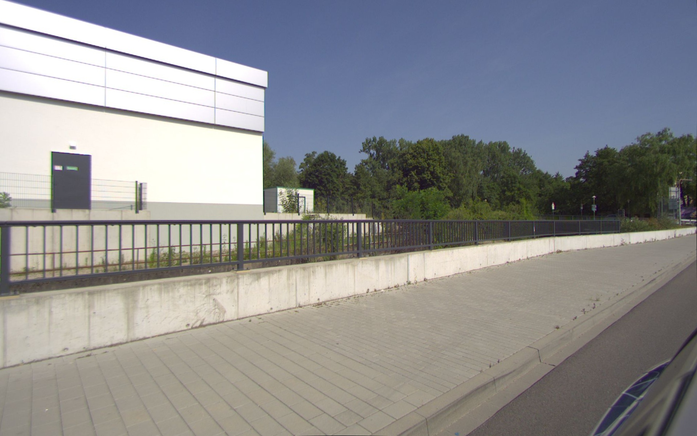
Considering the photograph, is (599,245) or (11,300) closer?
(11,300)

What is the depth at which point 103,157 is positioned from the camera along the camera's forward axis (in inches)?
555

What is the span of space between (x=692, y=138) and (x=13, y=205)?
274 ft

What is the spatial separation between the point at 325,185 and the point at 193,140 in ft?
160

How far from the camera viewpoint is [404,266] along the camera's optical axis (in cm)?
745

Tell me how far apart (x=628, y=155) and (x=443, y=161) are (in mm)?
34811

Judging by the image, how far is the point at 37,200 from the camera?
12.9m

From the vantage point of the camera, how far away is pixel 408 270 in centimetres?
754

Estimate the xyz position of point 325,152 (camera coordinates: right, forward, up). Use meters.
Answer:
(-3.39, 67.61, 11.03)

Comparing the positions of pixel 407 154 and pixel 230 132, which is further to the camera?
pixel 407 154

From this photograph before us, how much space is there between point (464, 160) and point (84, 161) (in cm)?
7432

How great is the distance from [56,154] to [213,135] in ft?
19.2

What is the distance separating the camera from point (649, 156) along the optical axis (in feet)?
193

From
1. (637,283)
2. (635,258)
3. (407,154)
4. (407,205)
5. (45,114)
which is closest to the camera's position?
(637,283)

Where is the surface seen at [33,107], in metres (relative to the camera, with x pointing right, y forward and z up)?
(-11.05, 12.85, 3.67)

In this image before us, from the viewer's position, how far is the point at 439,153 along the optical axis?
75018 millimetres

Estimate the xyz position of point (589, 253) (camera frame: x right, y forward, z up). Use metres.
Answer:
(9.38, 13.77, -1.44)

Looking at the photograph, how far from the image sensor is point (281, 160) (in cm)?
6217

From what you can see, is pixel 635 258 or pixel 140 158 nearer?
pixel 635 258

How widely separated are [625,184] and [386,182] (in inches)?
1706

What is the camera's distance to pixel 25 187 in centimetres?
1267

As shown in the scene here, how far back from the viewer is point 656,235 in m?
22.7

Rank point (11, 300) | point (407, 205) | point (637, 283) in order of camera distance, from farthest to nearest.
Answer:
point (407, 205) > point (11, 300) > point (637, 283)
